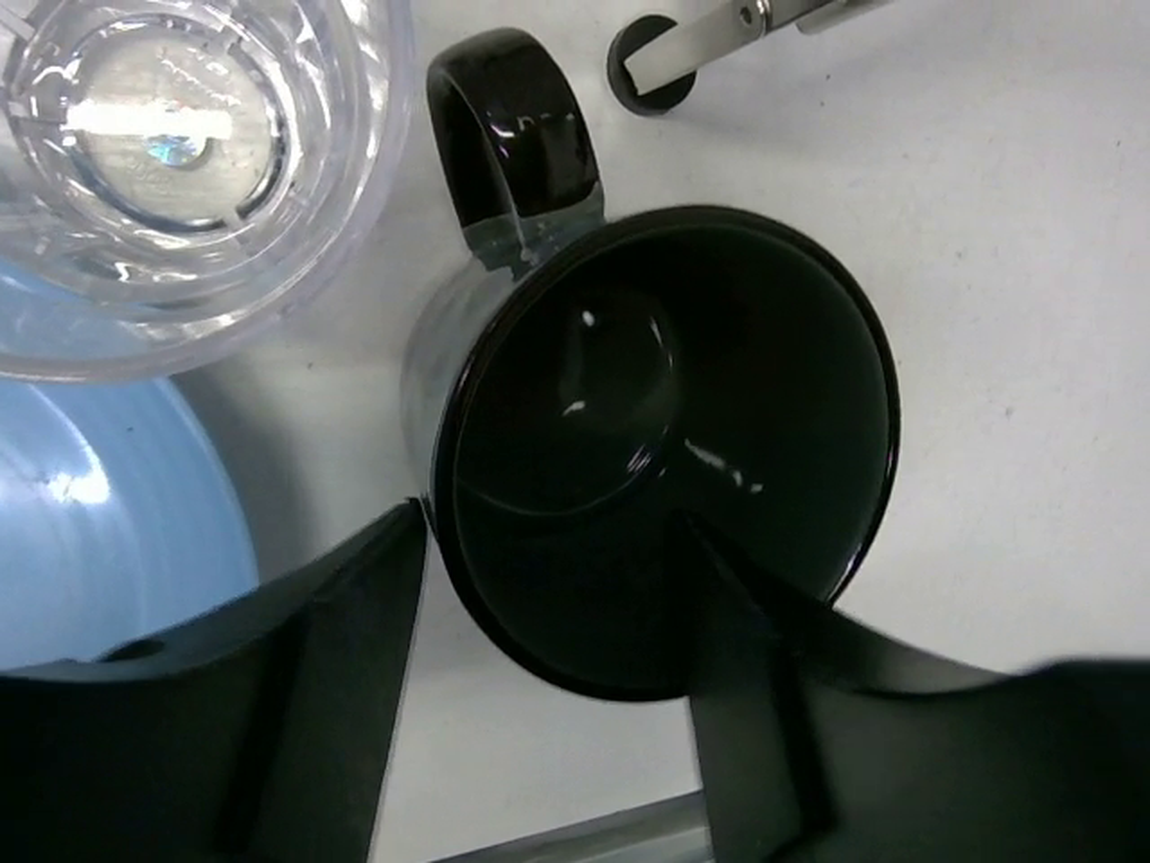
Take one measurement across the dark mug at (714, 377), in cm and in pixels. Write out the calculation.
True size ~ 11.5 cm
Opposite edges: (408, 352), (895, 392)
Size in the image = sqrt((895 - 408)**2 + (392 - 352)**2) = 489 px
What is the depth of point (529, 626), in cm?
12.8
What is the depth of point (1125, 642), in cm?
33.2
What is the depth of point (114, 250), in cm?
15.8
